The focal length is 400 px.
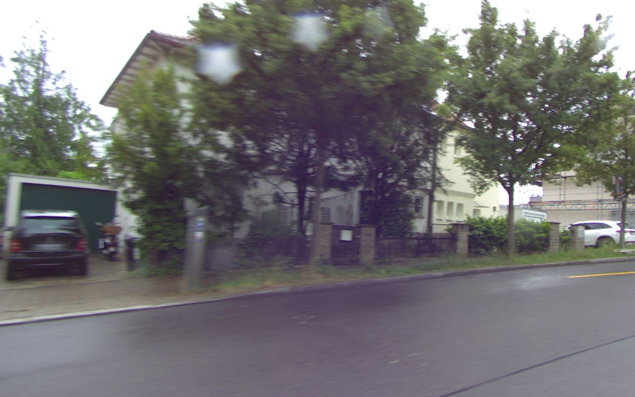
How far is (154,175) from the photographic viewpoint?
10.2 m

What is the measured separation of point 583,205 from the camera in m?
28.2

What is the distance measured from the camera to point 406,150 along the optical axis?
1200 cm

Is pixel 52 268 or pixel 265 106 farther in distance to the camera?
pixel 52 268

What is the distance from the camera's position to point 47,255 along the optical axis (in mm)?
9712

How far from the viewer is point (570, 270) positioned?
969 centimetres

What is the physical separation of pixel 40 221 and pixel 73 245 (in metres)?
0.87

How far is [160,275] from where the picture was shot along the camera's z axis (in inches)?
404

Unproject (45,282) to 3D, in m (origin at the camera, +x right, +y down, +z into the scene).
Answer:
(-6.08, 1.82, 9.23)

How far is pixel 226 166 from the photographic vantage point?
435 inches

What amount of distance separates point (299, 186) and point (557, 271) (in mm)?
6891

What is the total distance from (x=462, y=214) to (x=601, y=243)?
18.0ft

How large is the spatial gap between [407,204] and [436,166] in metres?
2.75

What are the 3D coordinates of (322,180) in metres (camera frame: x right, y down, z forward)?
(0.15, -0.47, 11.03)

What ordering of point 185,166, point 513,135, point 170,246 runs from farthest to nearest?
1. point 513,135
2. point 170,246
3. point 185,166

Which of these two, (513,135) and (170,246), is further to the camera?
(513,135)

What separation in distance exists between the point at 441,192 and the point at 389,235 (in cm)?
451

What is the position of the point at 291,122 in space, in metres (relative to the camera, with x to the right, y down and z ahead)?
(-0.54, -1.53, 8.47)

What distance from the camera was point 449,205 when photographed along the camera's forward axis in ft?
58.4

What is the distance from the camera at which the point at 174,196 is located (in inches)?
415

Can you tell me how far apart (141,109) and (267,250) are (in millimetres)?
5502

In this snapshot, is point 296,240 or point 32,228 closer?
point 32,228

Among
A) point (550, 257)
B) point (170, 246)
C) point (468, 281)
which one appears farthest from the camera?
point (550, 257)
